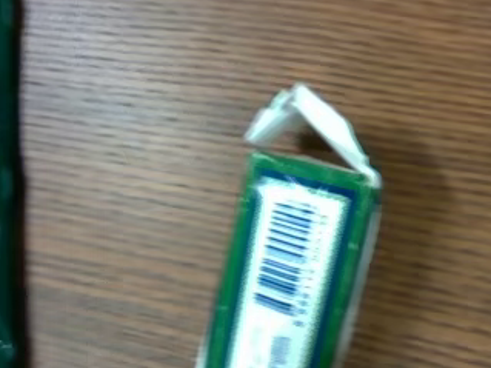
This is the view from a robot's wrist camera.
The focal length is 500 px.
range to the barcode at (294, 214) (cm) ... 11
